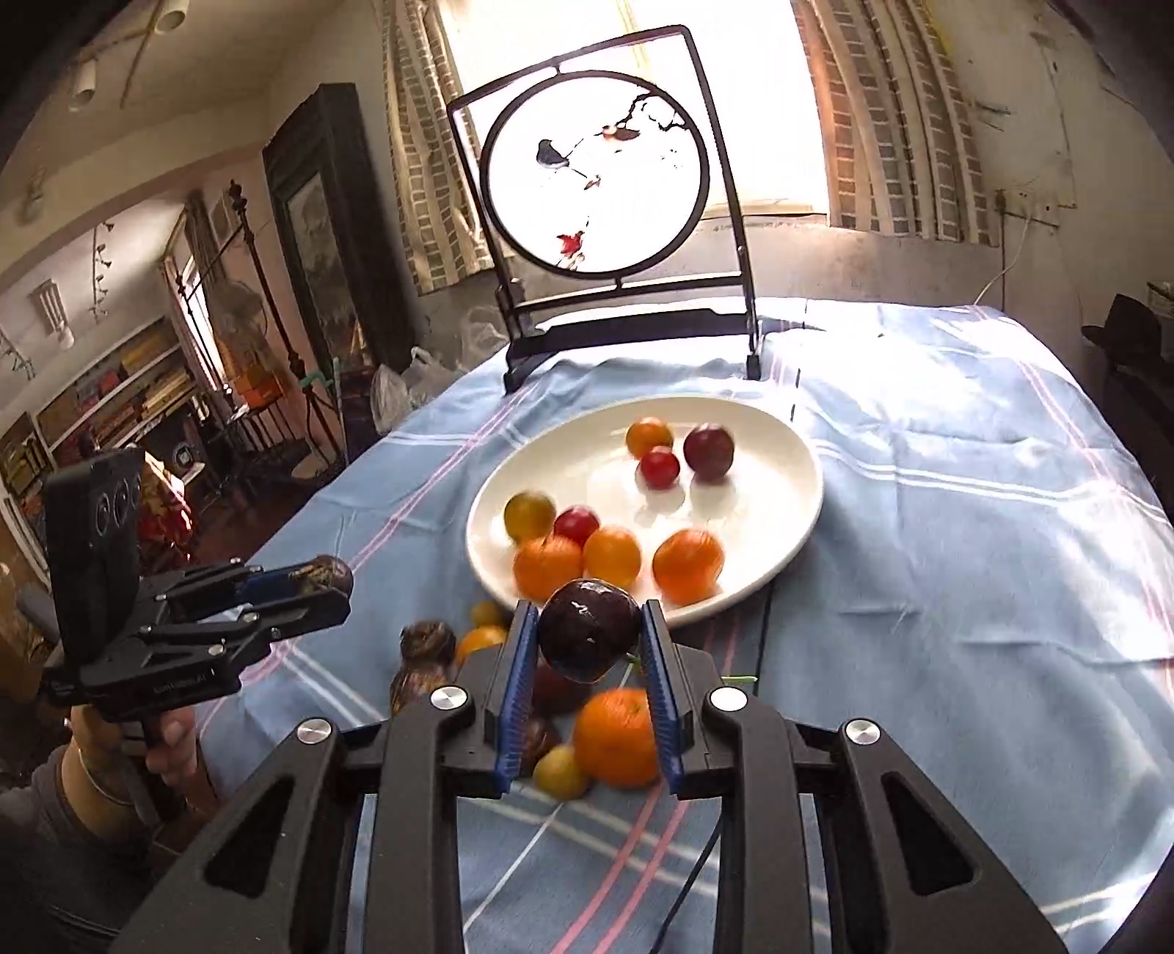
Q: Which way should the plate at pixel <778, 455> be pushed to move it toward the nearest side edge of the photo, right or left?
A: right
Q: Say someone nudges the plate at pixel <778, 455> straight toward the middle of the picture. Would it slide left or right?
A: left
